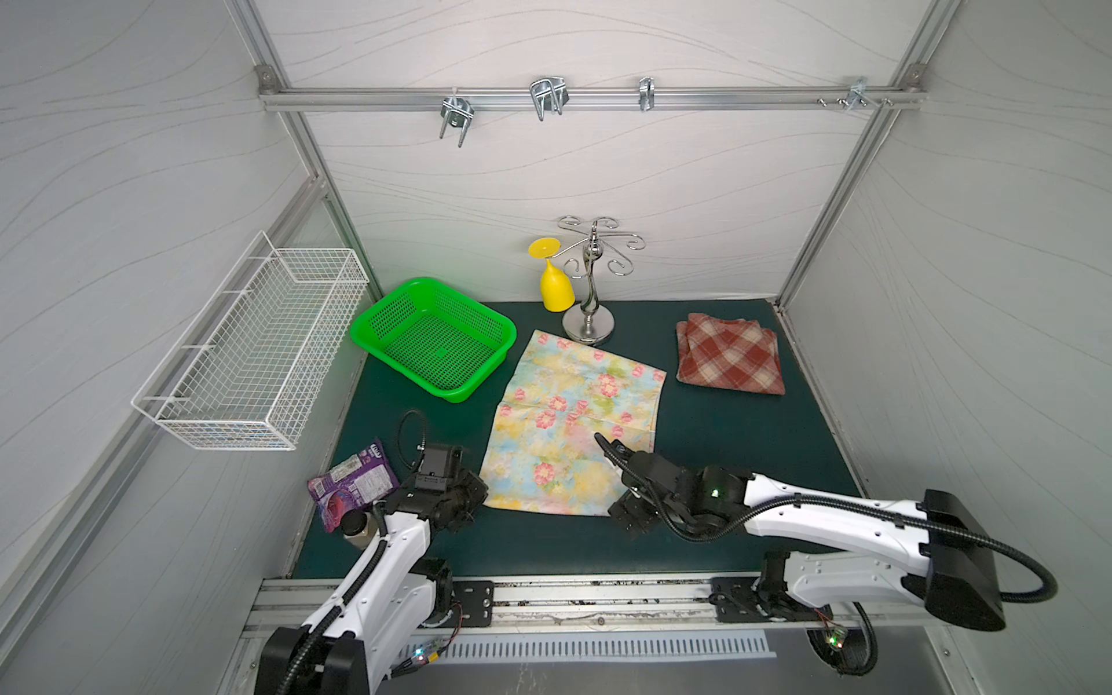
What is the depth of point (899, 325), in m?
0.85
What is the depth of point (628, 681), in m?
0.68
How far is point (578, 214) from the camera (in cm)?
104.4
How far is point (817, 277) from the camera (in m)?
1.15
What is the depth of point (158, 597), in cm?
56.0
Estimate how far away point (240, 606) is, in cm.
72.7
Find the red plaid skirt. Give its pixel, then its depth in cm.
(735, 354), 108.9 cm
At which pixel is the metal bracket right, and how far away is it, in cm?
(857, 92), 78.5 cm
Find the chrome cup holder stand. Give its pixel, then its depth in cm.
(591, 321), 116.9 cm
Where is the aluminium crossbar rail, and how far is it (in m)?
(270, 97), 0.780 m
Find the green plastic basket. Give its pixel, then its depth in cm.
(442, 337), 114.7 cm
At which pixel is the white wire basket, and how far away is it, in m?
(247, 371), 0.694 m
